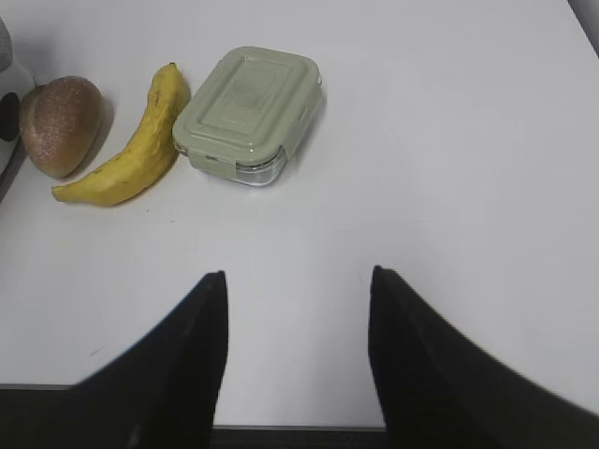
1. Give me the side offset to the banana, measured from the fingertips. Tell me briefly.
Best guess: 14.1 cm left.
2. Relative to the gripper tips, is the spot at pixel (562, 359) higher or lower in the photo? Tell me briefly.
The spot at pixel (562, 359) is lower in the photo.
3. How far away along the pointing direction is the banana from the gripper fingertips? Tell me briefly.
31.5 cm.
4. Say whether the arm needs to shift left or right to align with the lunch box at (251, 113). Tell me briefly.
From what I can see, left.
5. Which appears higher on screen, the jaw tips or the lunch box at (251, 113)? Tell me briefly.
The lunch box at (251, 113) is higher in the photo.
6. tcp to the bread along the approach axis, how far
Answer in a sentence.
The bread is 32.2 cm ahead.
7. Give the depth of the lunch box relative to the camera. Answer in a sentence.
The depth is 40.5 cm.
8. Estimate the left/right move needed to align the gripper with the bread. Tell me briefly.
About 20.8 cm left.
